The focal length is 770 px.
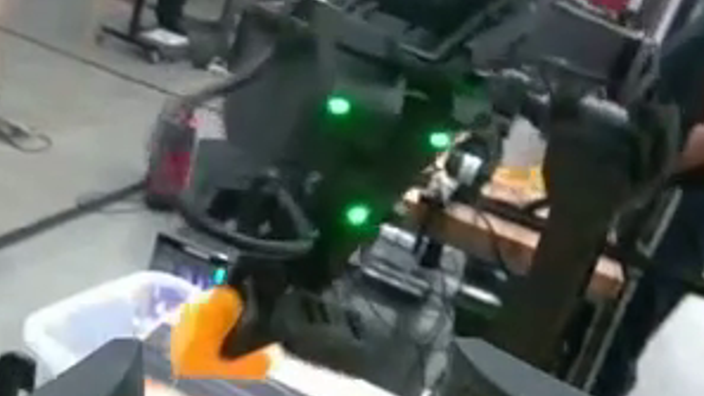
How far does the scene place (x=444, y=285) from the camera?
2846mm

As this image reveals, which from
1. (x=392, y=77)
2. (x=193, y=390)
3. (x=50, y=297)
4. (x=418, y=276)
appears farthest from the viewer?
(x=418, y=276)

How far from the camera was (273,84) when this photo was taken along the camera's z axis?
0.357 metres

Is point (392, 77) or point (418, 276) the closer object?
point (392, 77)

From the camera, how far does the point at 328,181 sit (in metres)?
0.398

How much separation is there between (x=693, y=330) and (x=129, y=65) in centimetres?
393.5

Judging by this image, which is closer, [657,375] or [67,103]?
[657,375]

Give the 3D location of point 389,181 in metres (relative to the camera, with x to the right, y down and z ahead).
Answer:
(0.018, -0.008, 0.410)

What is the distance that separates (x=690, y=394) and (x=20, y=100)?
3.685 m

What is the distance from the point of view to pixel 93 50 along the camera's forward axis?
5521 mm

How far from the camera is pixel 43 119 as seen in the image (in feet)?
13.409

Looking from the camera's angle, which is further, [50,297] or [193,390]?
[50,297]

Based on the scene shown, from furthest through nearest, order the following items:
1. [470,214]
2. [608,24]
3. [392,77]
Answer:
[470,214] → [608,24] → [392,77]

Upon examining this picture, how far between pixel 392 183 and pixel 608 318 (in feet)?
5.604

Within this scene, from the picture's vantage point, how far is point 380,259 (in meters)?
2.901

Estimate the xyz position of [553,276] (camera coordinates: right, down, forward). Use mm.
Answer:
(157, 63, 640)

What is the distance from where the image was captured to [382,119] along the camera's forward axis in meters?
0.380

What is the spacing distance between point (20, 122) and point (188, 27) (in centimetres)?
185.4

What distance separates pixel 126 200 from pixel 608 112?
10.322 feet

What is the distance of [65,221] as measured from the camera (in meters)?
3.066

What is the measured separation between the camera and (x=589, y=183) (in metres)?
0.596

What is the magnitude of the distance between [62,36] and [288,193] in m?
5.728

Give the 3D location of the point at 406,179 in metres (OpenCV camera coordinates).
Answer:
(0.026, -0.009, 0.413)
